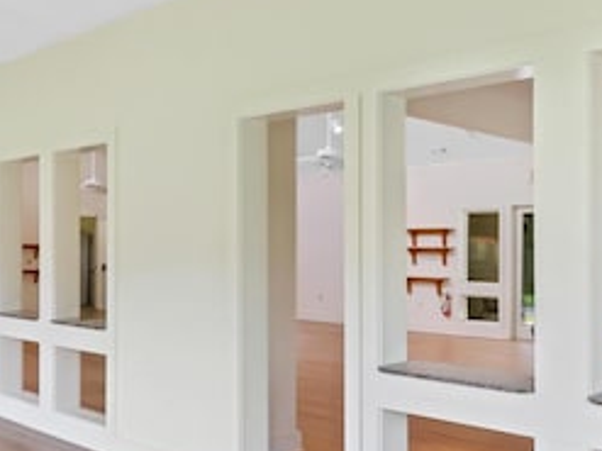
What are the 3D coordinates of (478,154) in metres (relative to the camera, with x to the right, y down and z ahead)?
(2.70, -1.07, 12.37)

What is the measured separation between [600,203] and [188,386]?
2.43m

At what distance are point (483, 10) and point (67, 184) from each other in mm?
3451

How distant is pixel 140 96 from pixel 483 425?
2823 mm

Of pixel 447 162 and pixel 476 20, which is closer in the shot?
pixel 476 20

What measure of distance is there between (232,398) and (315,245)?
10674 millimetres

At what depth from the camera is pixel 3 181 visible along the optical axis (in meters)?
5.93

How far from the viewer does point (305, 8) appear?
3819 mm

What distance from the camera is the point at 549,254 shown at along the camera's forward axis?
9.62 feet

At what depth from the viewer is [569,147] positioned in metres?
2.90

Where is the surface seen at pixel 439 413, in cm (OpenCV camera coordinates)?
(56, 78, 325)

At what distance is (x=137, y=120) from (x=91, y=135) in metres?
0.51

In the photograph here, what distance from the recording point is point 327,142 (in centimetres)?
1156

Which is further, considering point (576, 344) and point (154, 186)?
point (154, 186)

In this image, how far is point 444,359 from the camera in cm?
944

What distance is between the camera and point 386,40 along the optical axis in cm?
349

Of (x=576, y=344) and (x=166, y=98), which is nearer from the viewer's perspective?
(x=576, y=344)

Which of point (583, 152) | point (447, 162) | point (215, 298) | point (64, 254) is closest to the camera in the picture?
point (583, 152)

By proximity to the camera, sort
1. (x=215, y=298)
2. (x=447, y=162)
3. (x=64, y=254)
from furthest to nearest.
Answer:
(x=447, y=162)
(x=64, y=254)
(x=215, y=298)

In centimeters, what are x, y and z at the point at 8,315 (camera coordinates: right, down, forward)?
(-231, 71, 590)

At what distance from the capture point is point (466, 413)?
3.15 m

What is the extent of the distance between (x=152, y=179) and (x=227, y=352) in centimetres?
119

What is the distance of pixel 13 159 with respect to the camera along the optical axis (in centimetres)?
583
